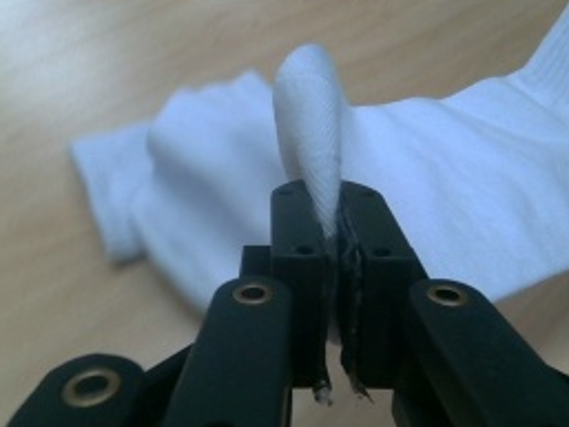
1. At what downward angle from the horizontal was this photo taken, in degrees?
55
